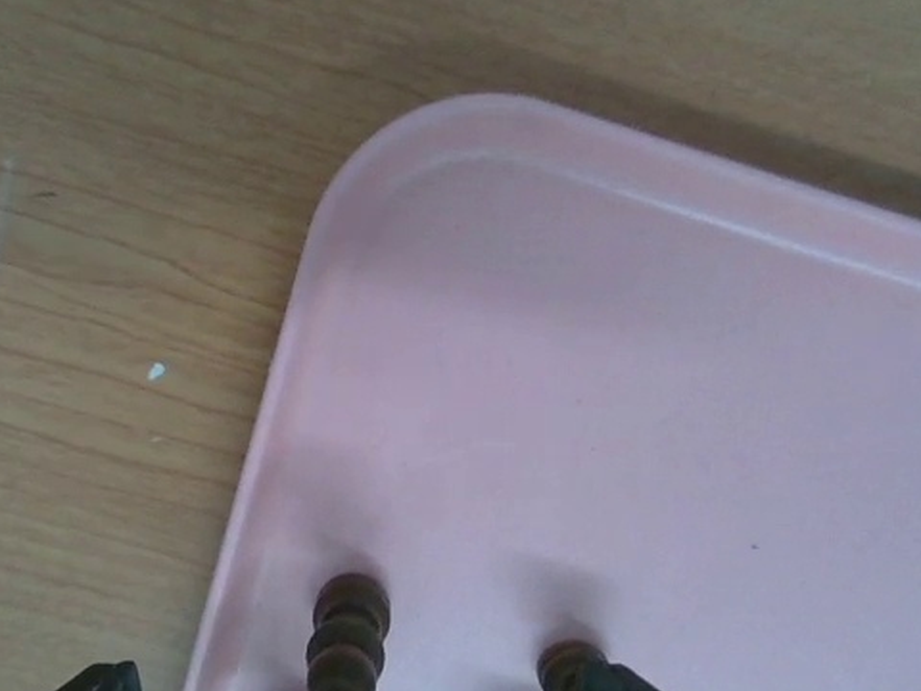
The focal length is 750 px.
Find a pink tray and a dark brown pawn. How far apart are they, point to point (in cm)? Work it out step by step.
Pink tray: pixel (614, 384), depth ≈ 15.4 cm
Dark brown pawn: pixel (346, 657), depth ≈ 13.1 cm
Gap across the image ≈ 7.4 cm
Depth gap = 15.4 - 13.1 = 2.3 cm
Total distance = √(gap across the image² + depth gap²) = √(7.4² + 2.3²) = 7.7 cm
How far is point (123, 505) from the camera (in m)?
0.16
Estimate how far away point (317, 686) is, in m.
0.13
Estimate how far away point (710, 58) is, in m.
0.14
